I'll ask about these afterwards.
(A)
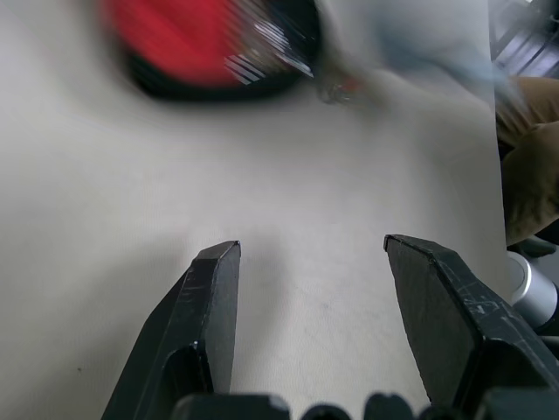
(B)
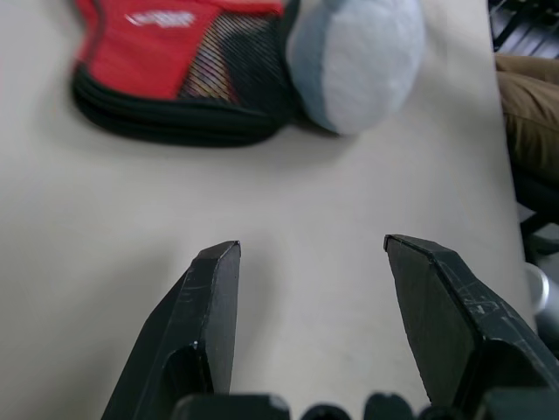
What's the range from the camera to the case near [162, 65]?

18.2 centimetres

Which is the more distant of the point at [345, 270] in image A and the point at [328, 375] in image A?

The point at [345, 270] in image A

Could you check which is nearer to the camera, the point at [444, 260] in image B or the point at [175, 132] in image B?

The point at [444, 260] in image B

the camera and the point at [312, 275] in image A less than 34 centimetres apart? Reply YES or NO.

YES

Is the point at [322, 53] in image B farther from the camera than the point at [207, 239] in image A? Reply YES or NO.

YES

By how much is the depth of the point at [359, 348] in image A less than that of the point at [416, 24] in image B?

3.6 centimetres

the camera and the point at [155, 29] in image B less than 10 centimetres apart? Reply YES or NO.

NO

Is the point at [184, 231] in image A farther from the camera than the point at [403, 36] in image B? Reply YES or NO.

NO

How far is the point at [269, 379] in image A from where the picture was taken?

12.3 centimetres

